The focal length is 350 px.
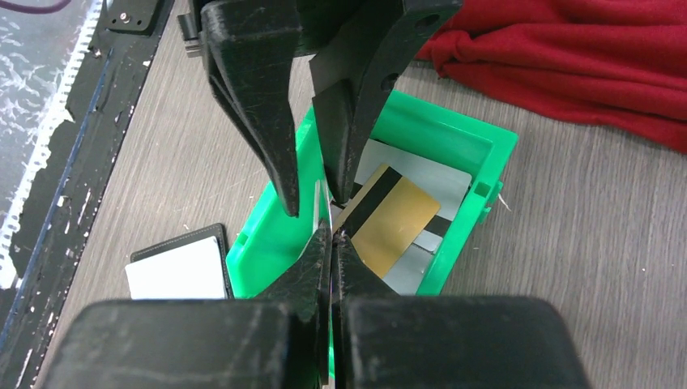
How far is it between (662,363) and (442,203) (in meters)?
0.157

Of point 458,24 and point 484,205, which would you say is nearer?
point 484,205

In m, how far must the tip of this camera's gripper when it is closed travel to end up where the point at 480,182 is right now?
0.088

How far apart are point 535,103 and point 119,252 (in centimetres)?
38.9

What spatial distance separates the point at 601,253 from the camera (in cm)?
22.7

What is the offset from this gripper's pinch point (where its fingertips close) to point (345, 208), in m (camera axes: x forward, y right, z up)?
(0.115, 0.008, 0.011)

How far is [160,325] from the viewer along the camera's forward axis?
3.3 centimetres

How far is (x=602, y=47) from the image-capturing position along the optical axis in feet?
0.698

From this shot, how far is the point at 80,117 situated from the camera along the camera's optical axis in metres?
0.396

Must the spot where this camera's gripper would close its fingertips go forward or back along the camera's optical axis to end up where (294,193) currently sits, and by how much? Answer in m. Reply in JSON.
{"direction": "forward", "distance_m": 0.020}

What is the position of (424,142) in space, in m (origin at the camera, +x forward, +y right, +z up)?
(0.231, 0.056, 0.037)

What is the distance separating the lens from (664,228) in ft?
0.719

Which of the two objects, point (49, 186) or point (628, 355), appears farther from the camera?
point (49, 186)

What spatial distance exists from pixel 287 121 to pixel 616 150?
0.764 feet

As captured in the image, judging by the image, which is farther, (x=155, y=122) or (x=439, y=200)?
(x=155, y=122)

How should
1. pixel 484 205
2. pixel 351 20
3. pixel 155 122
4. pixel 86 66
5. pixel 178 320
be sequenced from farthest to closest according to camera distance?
pixel 86 66, pixel 155 122, pixel 484 205, pixel 351 20, pixel 178 320

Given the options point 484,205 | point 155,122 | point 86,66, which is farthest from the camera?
point 86,66

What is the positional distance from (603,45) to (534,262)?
0.466 feet

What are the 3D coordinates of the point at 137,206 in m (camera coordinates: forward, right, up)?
(0.349, -0.202, -0.007)

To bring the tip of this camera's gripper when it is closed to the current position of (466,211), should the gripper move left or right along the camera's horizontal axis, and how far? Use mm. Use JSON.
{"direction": "right", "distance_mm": 69}

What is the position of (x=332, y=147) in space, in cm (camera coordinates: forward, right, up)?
(17.0, -0.3, 2.5)

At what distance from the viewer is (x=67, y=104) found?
1.332ft

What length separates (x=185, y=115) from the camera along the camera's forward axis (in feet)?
1.163

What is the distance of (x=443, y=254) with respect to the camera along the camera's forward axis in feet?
0.597

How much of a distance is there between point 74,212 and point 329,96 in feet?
1.172

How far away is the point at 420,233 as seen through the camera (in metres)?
0.242

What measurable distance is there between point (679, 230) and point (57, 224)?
54.1 centimetres
